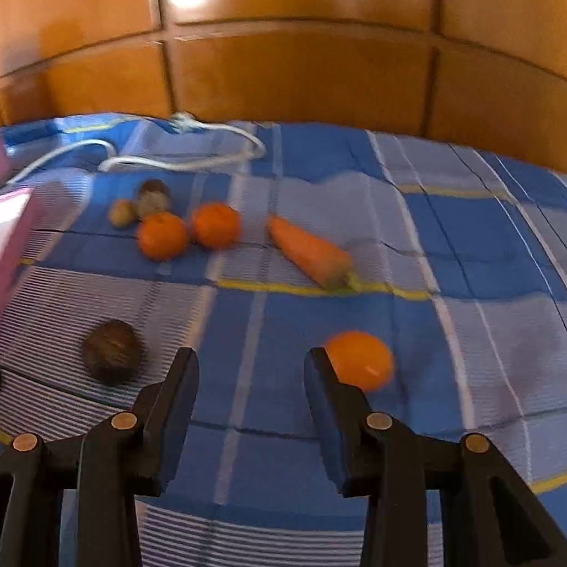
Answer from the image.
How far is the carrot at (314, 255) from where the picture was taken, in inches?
9.2
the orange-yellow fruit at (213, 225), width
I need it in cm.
3.9
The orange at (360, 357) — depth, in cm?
16.5
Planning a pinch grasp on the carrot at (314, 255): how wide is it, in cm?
2.7
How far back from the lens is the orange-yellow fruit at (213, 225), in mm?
262
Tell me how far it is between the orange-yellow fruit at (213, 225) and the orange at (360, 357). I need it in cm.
15.1
